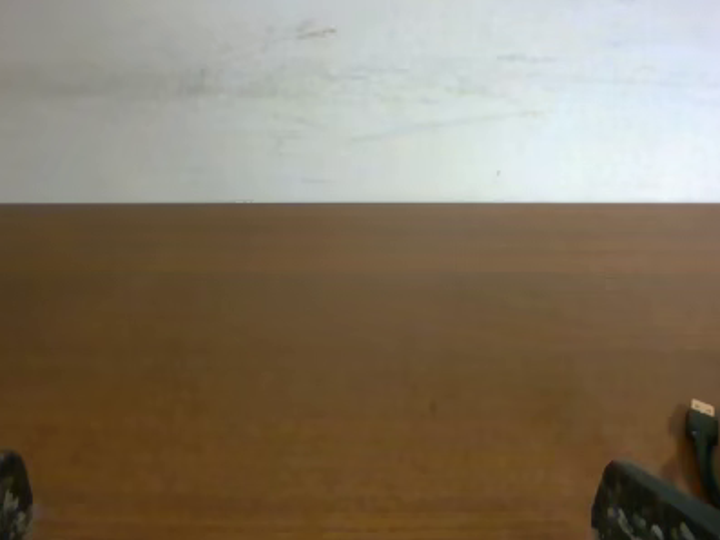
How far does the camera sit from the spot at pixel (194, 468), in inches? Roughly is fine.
12 in

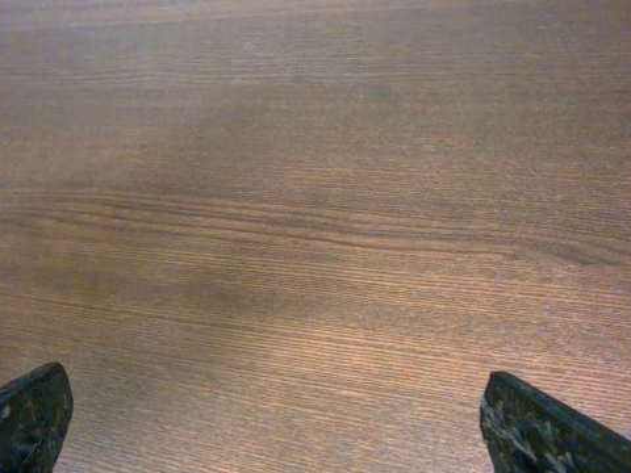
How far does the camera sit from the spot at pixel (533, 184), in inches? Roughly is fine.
13 in

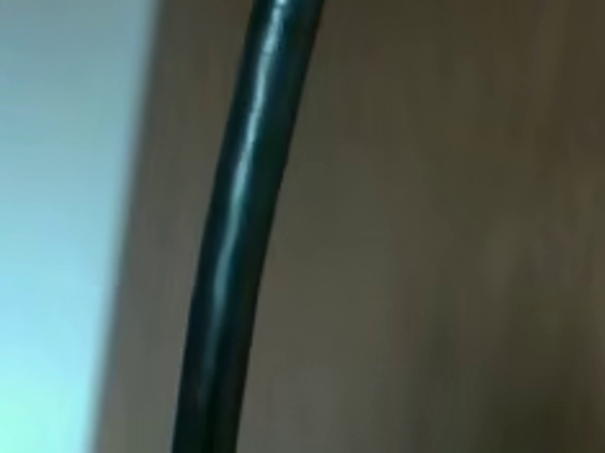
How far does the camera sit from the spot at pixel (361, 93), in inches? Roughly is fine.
13 in

